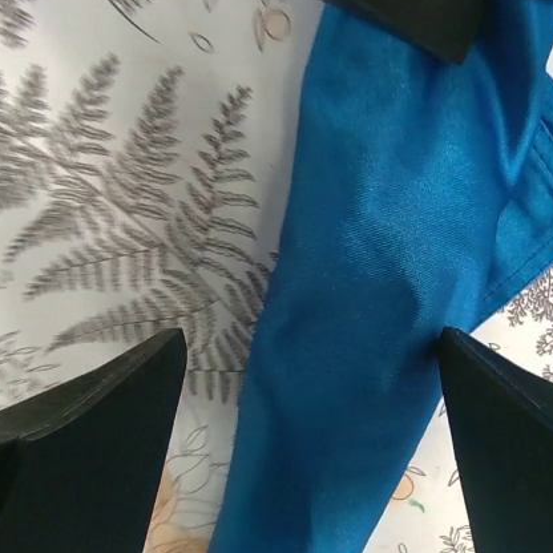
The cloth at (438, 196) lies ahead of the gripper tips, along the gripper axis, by 2.5 cm.
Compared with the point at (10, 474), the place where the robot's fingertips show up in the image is higher.
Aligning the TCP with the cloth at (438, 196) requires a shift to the right.
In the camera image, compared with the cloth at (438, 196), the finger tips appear lower.
